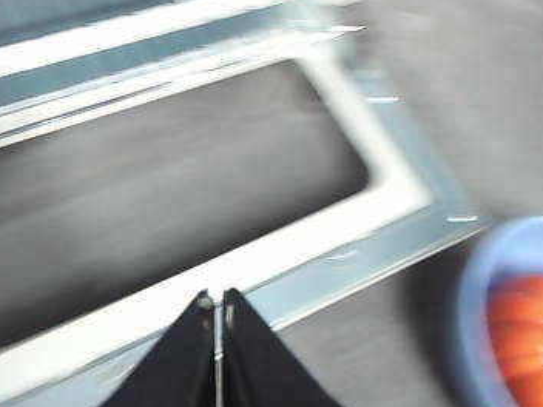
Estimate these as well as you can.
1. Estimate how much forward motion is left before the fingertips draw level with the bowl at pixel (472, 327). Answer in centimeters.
Roughly 17.7 cm.
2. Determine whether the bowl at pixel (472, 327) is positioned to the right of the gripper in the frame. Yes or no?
Yes.
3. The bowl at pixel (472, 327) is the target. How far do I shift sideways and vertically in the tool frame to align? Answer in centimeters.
11.9 cm to the right and 12.8 cm down.
